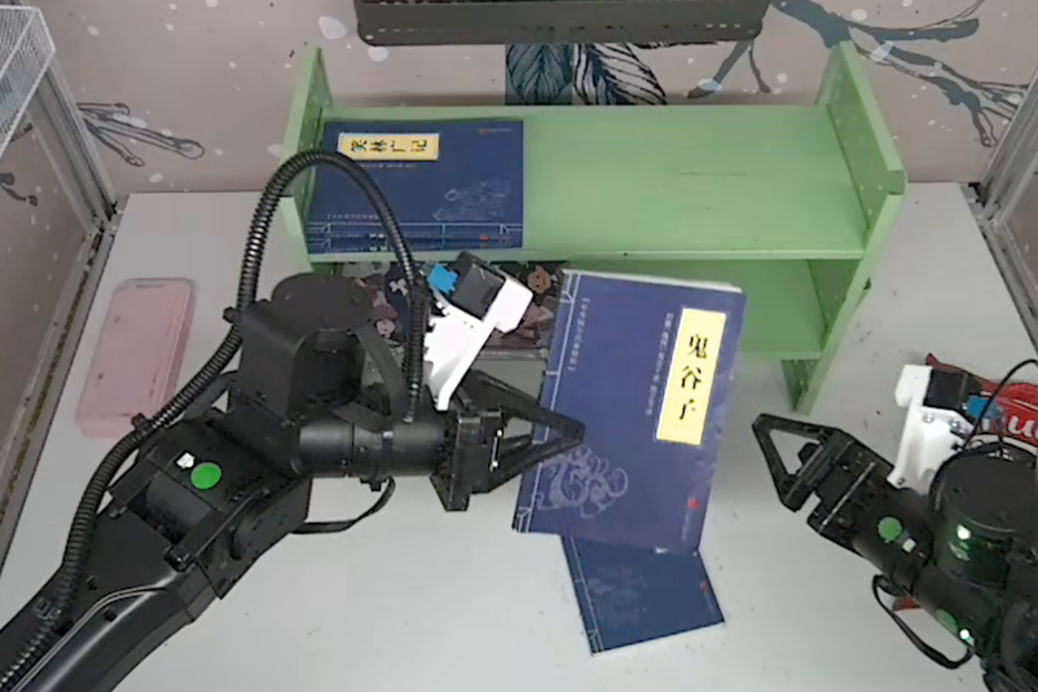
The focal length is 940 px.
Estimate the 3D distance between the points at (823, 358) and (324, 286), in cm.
57.4
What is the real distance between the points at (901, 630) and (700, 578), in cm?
28.0
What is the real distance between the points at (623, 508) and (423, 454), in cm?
15.6
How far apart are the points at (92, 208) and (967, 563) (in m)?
1.099
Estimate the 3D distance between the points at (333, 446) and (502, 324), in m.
0.125
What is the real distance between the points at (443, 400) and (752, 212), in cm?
39.5
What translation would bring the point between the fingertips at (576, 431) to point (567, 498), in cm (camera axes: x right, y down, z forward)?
-0.6, 4.6, 0.5
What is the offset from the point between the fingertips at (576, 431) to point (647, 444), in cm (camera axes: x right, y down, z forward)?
4.8, 0.9, 0.4
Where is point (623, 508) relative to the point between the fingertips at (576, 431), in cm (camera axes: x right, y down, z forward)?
3.3, 5.4, 1.0
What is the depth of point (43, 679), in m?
0.432
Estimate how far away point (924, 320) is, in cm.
110.1
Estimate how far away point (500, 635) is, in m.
0.876
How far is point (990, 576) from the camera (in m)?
0.539
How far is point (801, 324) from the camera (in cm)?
94.4
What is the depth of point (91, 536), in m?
0.468
